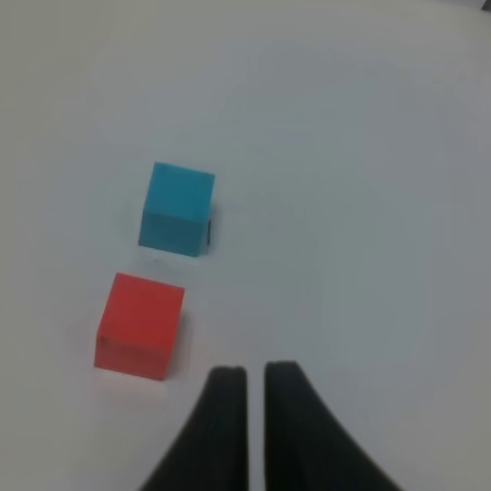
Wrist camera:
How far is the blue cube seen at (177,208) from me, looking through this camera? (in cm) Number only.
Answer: 41.1
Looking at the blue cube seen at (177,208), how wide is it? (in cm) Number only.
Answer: 4.1
